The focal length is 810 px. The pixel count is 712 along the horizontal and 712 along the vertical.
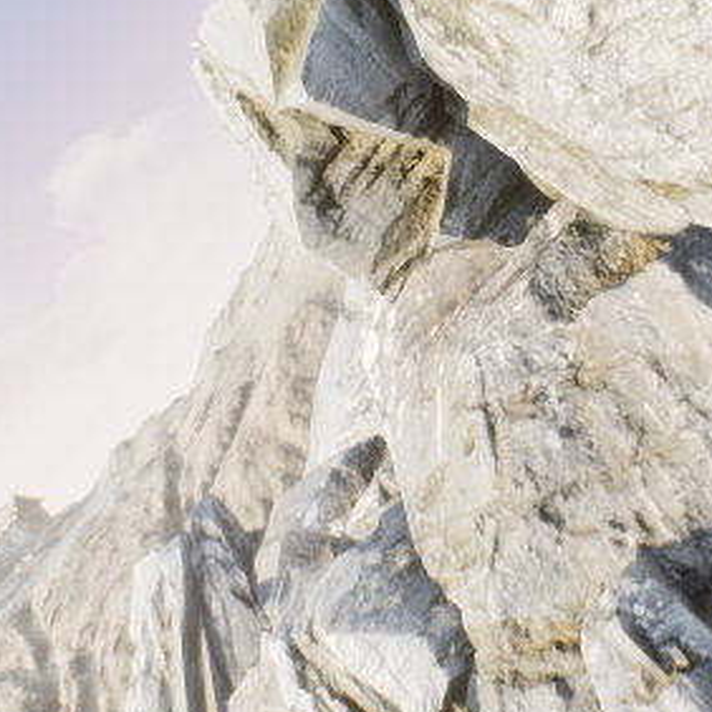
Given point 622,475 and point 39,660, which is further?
point 39,660

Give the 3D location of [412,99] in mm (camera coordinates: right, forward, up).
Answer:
(1180, 15925, 5290)

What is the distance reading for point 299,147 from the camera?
60.2 feet

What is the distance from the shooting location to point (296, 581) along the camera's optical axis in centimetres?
2058

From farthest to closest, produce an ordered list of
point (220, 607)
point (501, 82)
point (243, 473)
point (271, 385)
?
point (271, 385) → point (243, 473) → point (220, 607) → point (501, 82)

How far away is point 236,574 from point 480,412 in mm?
9442

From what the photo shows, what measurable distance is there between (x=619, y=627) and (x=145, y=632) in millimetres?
16796

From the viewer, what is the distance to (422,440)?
59.5 ft

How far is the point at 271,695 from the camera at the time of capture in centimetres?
1909

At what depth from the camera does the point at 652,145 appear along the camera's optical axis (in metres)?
12.3

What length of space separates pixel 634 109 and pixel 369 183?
7.63 m

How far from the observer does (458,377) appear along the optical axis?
17023 millimetres

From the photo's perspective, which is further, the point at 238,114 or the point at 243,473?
the point at 243,473

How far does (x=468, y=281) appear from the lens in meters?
18.0

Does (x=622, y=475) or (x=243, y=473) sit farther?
(x=243, y=473)

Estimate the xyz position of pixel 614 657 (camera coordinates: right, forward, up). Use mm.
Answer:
(3806, 12166, -4285)

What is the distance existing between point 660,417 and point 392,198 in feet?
26.7

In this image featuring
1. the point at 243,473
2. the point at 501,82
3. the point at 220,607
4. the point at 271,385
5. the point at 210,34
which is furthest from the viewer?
the point at 271,385

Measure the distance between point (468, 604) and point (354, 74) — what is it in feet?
34.3

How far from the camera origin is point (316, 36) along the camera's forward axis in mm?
15161

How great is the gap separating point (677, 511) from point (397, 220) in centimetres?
913

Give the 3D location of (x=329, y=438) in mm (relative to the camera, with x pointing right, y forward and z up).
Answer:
(-774, 27902, -2548)

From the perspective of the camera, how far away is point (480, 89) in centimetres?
1437
